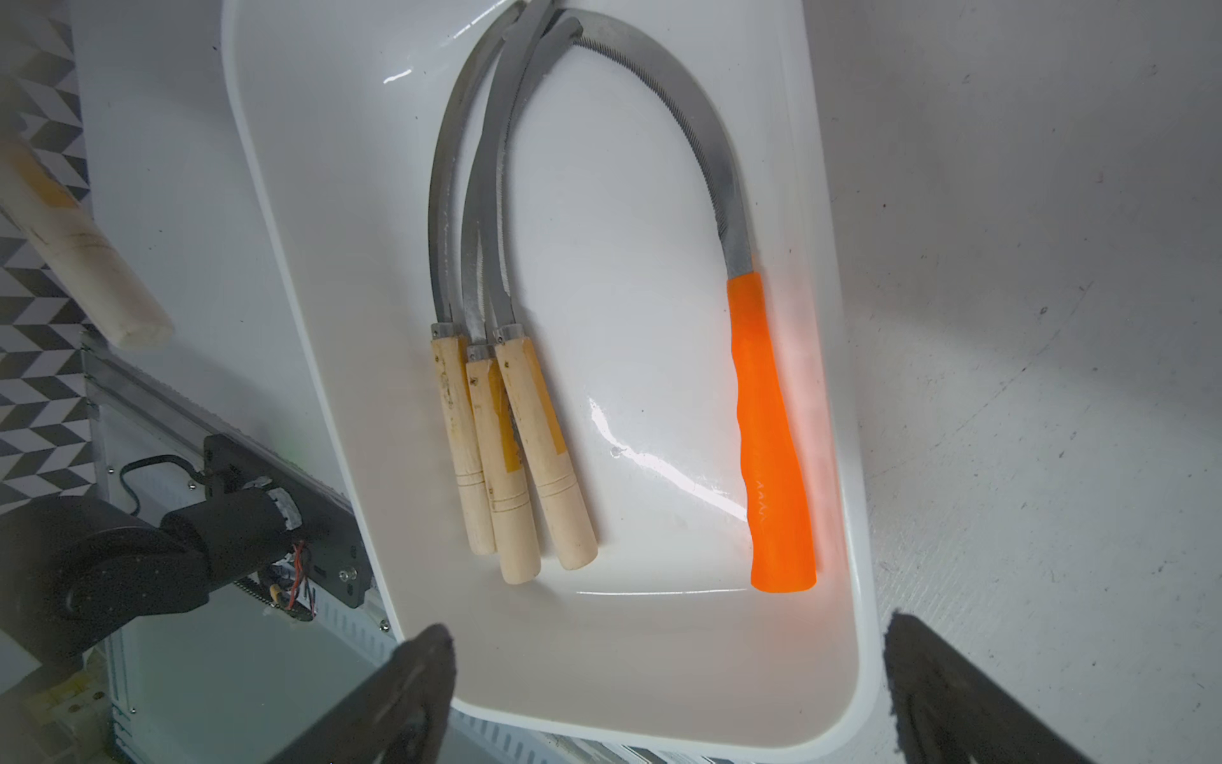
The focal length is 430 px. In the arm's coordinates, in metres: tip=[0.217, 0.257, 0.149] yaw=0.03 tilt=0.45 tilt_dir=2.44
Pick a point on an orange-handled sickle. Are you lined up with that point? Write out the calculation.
Orange-handled sickle: at (778, 516)
Spot straight below the gripper: (726, 458)
Error right in the picture ≈ 0.026 m
Error up in the picture ≈ -0.019 m
Picture right, in the arm's axes = (cos(yaw), sin(yaw)) = (cos(0.03), sin(0.03)) = (1.000, 0.030)
Picture up, in the arm's axes = (-sin(yaw), cos(yaw)) = (-0.030, 1.000)
Move = error right * picture right + error up * picture up = 0.026 * (1.000, 0.030) + (-0.019) * (-0.030, 1.000) = (0.027, -0.018) m
Target = tip + move = (0.217, 0.257) + (0.027, -0.018) = (0.244, 0.239) m
Distance to move = sqrt(0.027^2 + (-0.018)^2) = 0.032 m
Lined up (within 0.02 m)? 0.032 >= 0.02, so no
